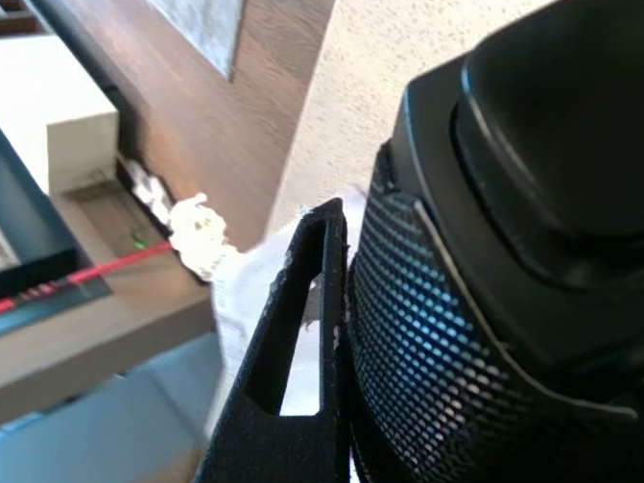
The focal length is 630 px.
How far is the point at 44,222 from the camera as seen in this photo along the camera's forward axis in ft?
8.843

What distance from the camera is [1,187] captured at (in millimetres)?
2750

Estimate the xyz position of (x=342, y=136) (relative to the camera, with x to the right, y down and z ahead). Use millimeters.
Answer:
(17, -89, 523)

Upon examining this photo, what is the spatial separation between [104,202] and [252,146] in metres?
1.041

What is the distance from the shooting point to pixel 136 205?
293.1 cm

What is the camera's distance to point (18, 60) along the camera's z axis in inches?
106.83

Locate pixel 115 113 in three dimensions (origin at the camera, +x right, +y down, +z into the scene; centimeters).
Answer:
(-89.2, -55.5, 271.6)

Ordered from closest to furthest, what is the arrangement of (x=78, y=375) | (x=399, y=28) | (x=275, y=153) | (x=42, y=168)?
(x=399, y=28) → (x=275, y=153) → (x=78, y=375) → (x=42, y=168)

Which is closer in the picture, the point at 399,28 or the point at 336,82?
the point at 399,28

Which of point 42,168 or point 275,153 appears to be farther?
point 42,168

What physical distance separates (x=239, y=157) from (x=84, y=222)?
36.00 inches

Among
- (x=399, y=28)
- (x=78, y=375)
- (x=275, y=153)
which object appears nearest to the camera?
(x=399, y=28)

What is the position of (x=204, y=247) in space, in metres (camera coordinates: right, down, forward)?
(-0.492, 0.023, 2.629)

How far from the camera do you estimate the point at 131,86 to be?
2.821 metres

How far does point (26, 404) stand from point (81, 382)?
0.656 feet

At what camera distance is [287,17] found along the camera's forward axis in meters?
1.837

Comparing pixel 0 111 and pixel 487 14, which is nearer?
pixel 487 14

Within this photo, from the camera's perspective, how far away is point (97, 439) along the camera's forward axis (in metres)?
3.423

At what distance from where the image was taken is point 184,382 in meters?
3.386

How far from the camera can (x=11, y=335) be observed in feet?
7.503

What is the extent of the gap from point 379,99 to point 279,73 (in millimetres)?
1544

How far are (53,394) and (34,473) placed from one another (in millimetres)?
1203

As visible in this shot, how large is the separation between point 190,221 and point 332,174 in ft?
7.092
